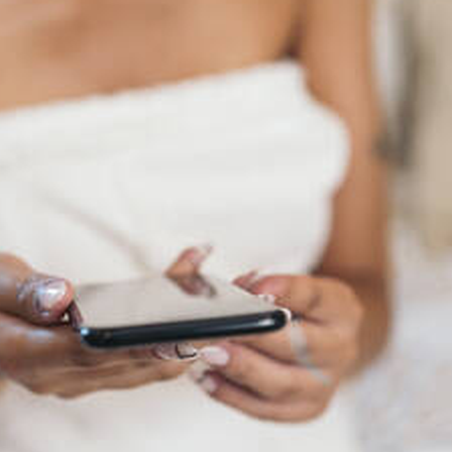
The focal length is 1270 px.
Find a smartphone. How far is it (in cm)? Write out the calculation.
Location: (170, 311)
Edges: (71, 313), (287, 311)
Size in pixels = √((287 - 71)² + (313 - 311)²) = 216 px
Real size ≈ 7.8 cm
Depth = focal length · real size / size in pixels = 1270 · 7.8 / 216 = 45.9 cm
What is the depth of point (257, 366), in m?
0.549
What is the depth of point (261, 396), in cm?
57.4
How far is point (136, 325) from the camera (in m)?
0.449
